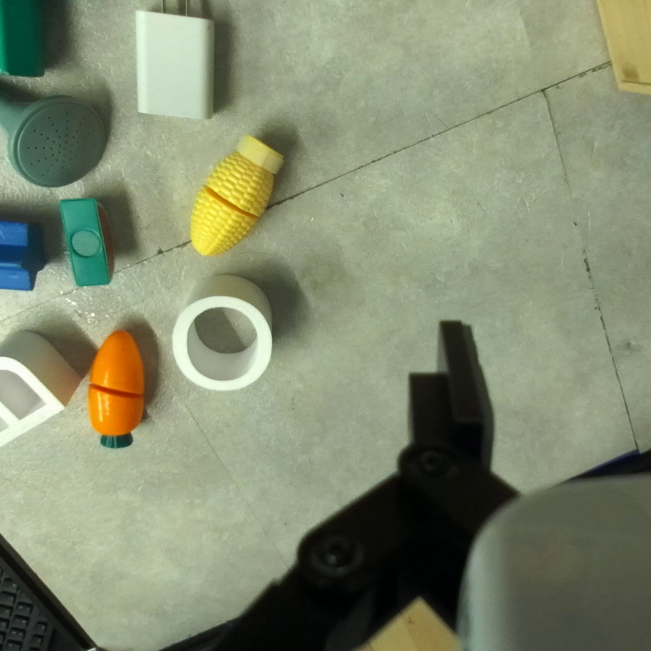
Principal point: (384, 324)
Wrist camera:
Express the location of the ribbed yellow corn relative to the camera as a 3D vector in m, with the axes being x right, y down, z forward.
(-0.090, -0.074, 0.373)
